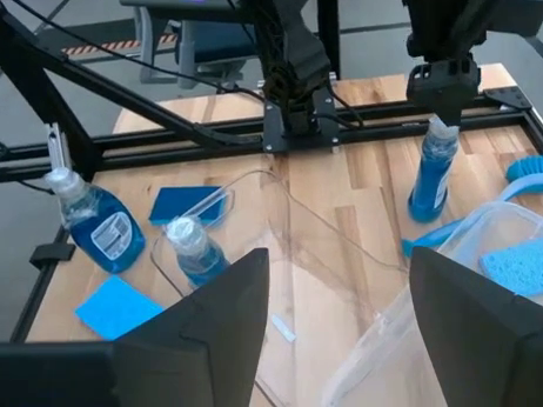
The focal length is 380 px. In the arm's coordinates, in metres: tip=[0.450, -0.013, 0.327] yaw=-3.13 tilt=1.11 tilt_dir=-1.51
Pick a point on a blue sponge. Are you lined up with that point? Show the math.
Blue sponge: pixel (534, 267)
Where the gripper would land, going straight down: below the picture
Error right in the picture ~ 0.227 m
Error up in the picture ~ 0.184 m
Picture right, in the arm's axes = (cos(yaw), sin(yaw)) = (cos(-3.13), sin(-3.13)) = (-1.000, -0.012)
Picture up, in the arm's axes = (-sin(yaw), cos(yaw)) = (0.012, -1.000)
Move = error right * picture right + error up * picture up = 0.227 * (-1.000, -0.012) + 0.184 * (0.012, -1.000) = (-0.225, -0.187) m
Target = tip + move = (0.450, -0.013) + (-0.225, -0.187) = (0.225, -0.200) m
Distance to move = sqrt((-0.225)**2 + (-0.187)**2) = 0.293 m
Lined up (within 0.02 m)? 0.293 >= 0.02, so no
